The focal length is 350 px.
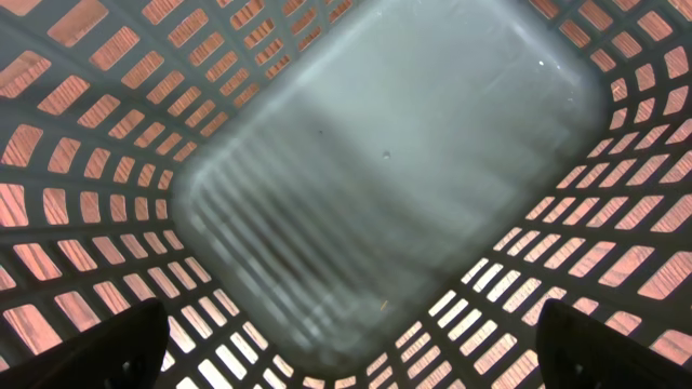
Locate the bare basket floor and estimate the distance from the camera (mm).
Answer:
(390, 162), 303 mm

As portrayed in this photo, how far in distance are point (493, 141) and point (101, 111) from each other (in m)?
0.292

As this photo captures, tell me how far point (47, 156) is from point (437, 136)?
0.270 metres

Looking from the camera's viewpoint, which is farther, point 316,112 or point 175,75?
point 316,112

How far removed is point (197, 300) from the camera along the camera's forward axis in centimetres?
25.1

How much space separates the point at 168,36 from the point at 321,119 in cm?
13.3

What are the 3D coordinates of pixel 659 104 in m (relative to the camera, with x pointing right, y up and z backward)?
(0.216, 0.064, -0.241)

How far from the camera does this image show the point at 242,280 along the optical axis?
0.297 m

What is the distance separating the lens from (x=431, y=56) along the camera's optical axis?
1.018 ft

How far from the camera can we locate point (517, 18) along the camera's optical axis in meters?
0.310

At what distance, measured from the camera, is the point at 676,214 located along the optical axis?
17.0 cm

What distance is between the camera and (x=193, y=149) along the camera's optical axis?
294mm

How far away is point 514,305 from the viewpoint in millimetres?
208

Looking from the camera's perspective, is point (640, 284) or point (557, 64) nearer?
point (640, 284)

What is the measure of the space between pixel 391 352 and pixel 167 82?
0.825 feet

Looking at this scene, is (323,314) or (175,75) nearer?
(175,75)

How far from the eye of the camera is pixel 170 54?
21.8 centimetres

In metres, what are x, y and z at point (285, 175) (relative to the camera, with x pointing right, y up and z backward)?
(-0.053, 0.017, -0.303)
